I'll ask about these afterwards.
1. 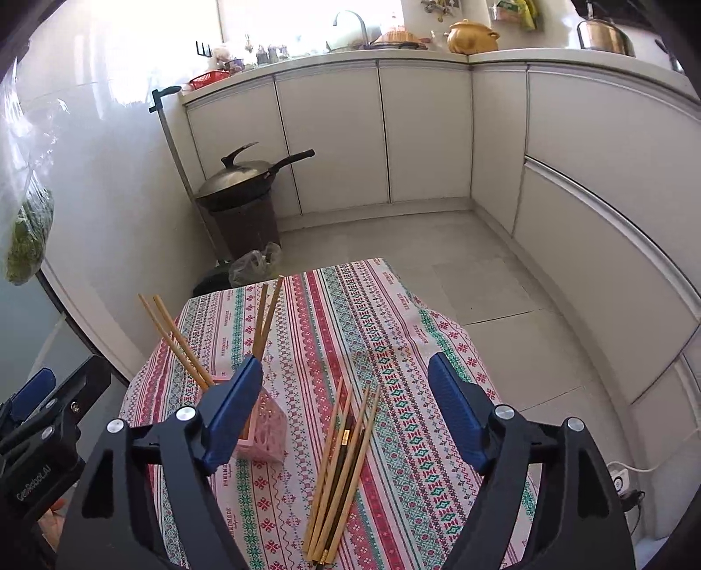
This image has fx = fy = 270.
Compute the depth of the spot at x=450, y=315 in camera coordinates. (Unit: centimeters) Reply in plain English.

Looks like 75 cm.

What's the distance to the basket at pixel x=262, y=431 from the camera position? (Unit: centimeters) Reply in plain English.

Somewhere near 23 cm.

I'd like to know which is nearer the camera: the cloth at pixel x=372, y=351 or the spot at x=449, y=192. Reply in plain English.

That's the cloth at pixel x=372, y=351.

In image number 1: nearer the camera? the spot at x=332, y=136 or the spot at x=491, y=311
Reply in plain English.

That's the spot at x=491, y=311.

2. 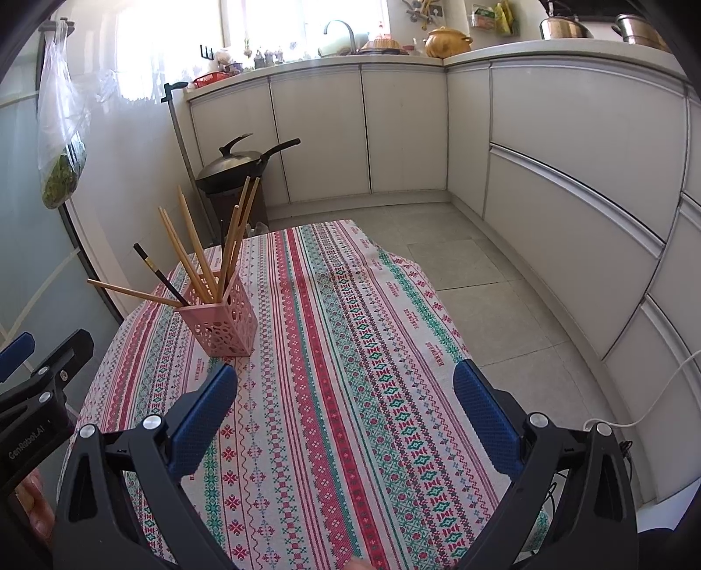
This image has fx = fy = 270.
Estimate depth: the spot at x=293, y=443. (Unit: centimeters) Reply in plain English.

Roughly 24 cm.

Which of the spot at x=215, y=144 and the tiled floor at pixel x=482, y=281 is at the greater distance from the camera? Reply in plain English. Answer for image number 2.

The spot at x=215, y=144 is more distant.

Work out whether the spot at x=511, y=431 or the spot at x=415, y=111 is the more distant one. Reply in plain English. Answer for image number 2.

The spot at x=415, y=111 is deeper.

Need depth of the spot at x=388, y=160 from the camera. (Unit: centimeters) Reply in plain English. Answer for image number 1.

It's about 104 cm away.

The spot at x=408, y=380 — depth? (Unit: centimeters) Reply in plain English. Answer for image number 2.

The spot at x=408, y=380 sits about 29 cm away.

